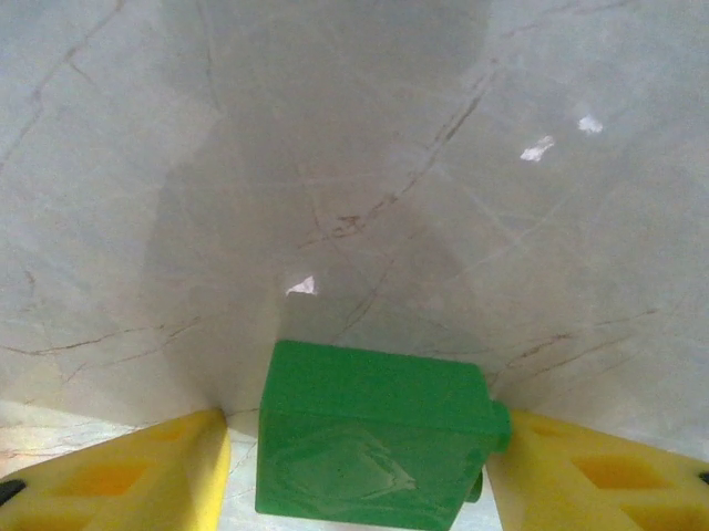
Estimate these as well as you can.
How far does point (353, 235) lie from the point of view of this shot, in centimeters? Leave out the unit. 6.7
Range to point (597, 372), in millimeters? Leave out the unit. 81
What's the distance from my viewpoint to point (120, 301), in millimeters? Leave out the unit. 75
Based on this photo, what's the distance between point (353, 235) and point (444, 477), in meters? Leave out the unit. 0.046
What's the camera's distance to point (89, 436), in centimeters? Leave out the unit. 9.6
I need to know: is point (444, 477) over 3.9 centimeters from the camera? yes
